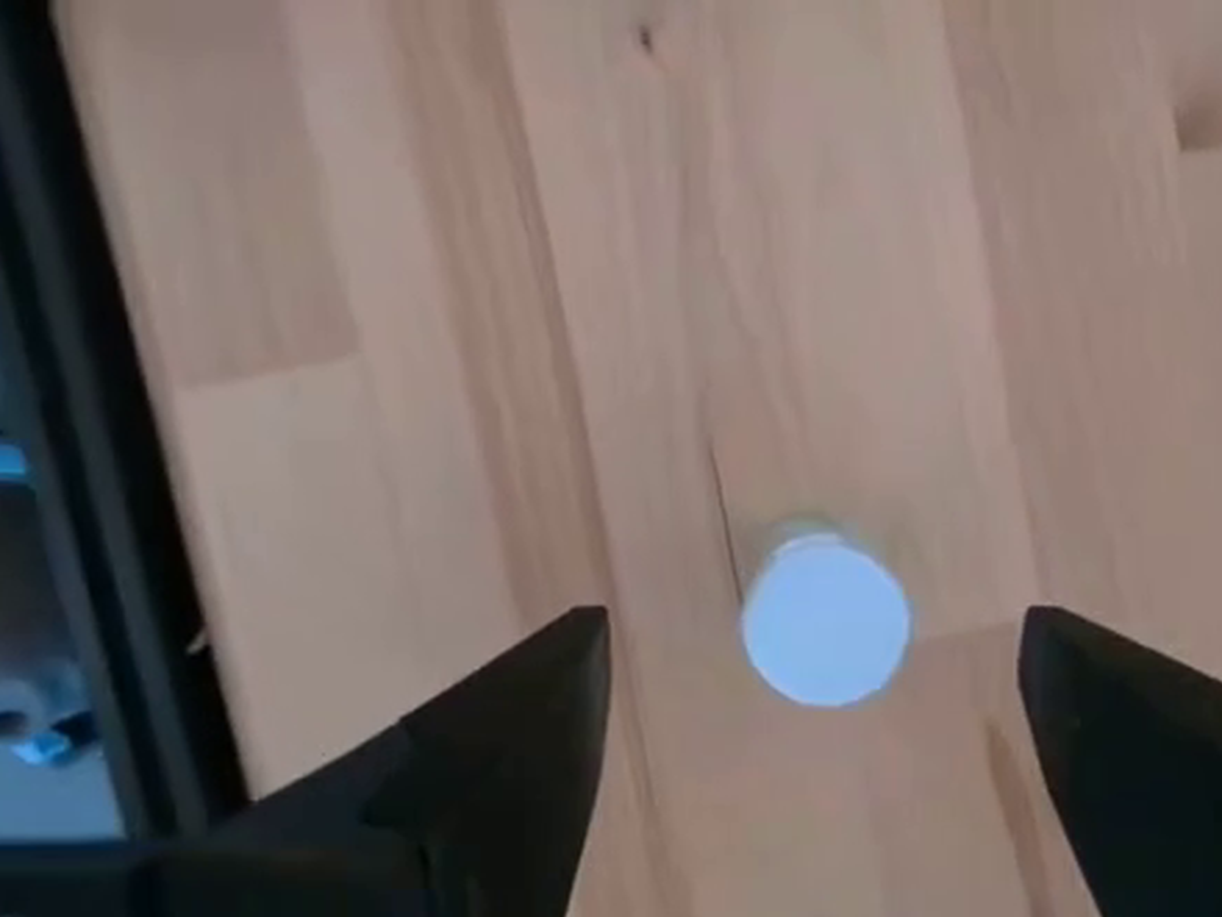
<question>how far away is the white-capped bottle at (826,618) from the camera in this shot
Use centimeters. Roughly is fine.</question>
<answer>14cm</answer>
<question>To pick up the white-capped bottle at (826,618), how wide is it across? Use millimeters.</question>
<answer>27mm</answer>
